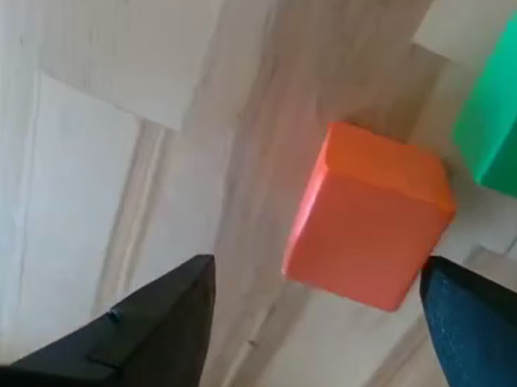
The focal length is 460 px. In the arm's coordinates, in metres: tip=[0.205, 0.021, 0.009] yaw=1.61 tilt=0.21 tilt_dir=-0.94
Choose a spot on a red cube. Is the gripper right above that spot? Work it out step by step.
Red cube: at (369, 216)
Where the gripper would land: (327, 279)
Gap right in the picture ≈ 0.009 m
Gap up in the picture ≈ 0.020 m
Picture right, in the arm's axes = (cos(yaw), sin(yaw)) = (cos(1.61), sin(1.61)) = (-0.039, 0.999)
Picture up, in the arm's axes = (-sin(yaw), cos(yaw)) = (-0.999, -0.039)
Move = gap right × picture right + gap up × picture up = 0.009 × (-0.039, 0.999) + 0.020 × (-0.999, -0.039) = (-0.020, 0.008) m
New position = tip + move = (0.205, 0.021) + (-0.020, 0.008) = (0.185, 0.029) m
Length of the move = √((-0.020)² + 0.008²) = 0.022 m
Lined up (within 0.02 m)? 0.022 ≥ 0.02, so no
